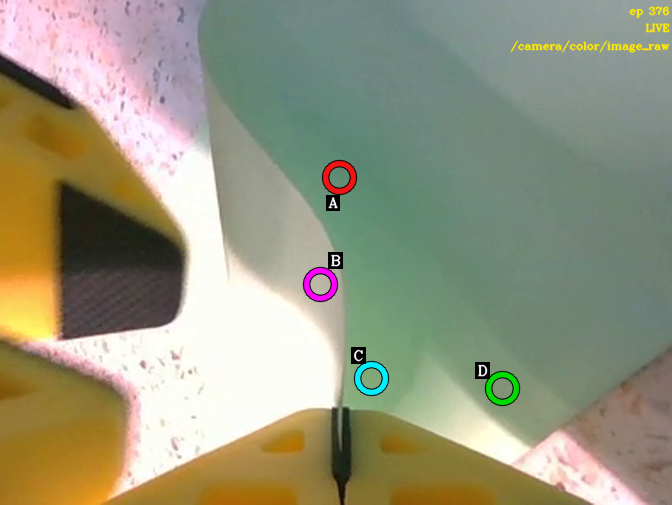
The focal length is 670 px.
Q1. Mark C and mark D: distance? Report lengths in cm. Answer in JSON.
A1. {"result_cm": 2.6}

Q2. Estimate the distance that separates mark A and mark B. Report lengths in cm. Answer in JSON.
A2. {"result_cm": 2.1}

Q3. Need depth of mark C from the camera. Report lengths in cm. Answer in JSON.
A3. {"result_cm": 12.4}

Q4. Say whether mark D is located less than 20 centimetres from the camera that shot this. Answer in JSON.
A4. {"result": true}

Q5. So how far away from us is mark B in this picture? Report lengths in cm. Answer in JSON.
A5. {"result_cm": 12.9}

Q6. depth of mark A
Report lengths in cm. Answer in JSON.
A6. {"result_cm": 12.2}

